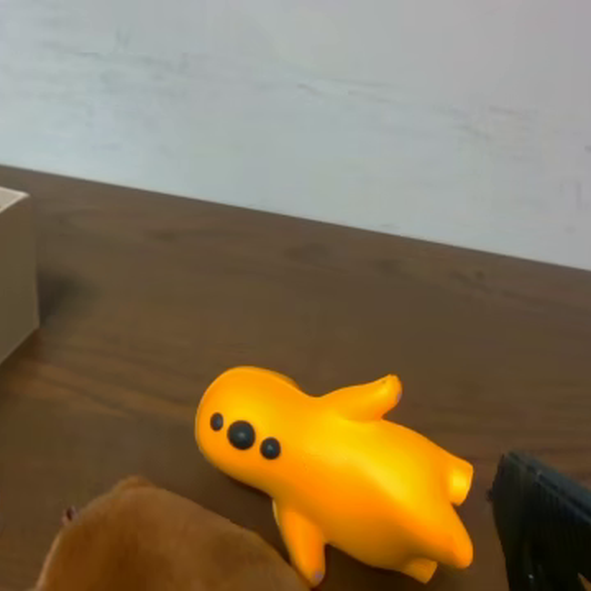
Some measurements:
Operator: Would a small pan to the left move the brown soft toy located at (142,540) closer to the edge of the picture? Format: JSON
Robot: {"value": "no"}
Operator: If a tool sits on the left side of the orange toy located at (365,485) in the camera's view and pushes it sideways, will the orange toy located at (365,485) move away from the gripper? Format: JSON
Robot: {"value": "yes"}
Operator: To make the brown soft toy located at (142,540) bump the orange toy located at (365,485) by a sideways shove, should the shove go rightward or leftward, as the camera sees it? Format: JSON
Robot: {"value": "rightward"}
